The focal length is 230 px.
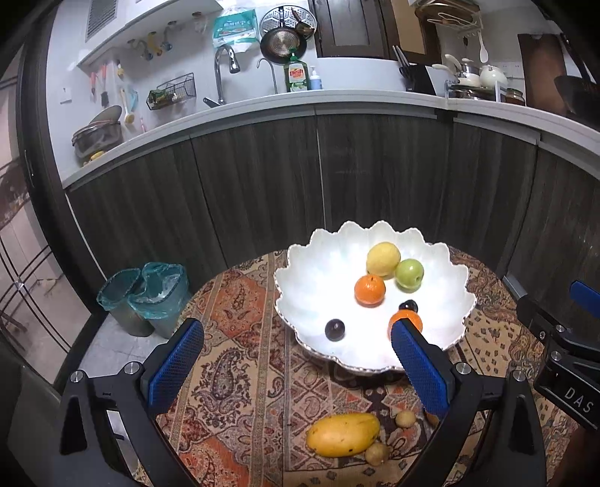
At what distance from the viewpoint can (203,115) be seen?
55.8cm

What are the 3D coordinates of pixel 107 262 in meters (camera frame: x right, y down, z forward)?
(-1.021, 0.040, 0.924)

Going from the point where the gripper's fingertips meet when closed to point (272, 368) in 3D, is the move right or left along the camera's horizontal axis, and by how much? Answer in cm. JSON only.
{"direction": "left", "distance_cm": 3.3}

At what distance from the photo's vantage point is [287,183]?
0.71 m

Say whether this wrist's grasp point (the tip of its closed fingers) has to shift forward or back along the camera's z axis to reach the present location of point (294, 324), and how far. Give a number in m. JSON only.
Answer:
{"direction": "forward", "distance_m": 0.137}

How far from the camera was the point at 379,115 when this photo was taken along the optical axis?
566 millimetres

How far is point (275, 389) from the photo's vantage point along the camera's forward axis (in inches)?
9.59

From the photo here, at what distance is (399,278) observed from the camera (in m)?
0.34

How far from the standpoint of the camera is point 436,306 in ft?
0.97

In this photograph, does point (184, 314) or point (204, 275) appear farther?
point (204, 275)

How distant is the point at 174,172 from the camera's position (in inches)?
26.75

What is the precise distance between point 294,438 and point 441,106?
0.85 metres

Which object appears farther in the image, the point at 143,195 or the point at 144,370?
the point at 143,195

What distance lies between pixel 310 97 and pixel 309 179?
10.20 inches

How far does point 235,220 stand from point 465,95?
1261 mm

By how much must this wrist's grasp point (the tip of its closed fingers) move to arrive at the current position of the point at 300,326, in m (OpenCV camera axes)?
(0.004, 0.055, 0.148)

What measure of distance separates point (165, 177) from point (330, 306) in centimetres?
71.7

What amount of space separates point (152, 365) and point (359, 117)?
0.72 m

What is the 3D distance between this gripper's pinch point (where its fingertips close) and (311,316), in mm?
195

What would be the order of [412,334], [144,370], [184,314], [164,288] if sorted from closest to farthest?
[144,370]
[412,334]
[184,314]
[164,288]

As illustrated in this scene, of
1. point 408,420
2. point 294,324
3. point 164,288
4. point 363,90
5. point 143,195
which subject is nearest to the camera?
point 408,420

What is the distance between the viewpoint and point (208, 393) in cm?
23.8

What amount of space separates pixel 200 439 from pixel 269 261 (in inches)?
13.48

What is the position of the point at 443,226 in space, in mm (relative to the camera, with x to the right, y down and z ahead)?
(535, -103, 726)

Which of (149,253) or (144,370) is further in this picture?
(149,253)

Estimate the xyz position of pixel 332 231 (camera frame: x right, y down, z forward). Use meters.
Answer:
(0.121, -0.081, 0.801)

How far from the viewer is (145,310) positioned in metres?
0.74
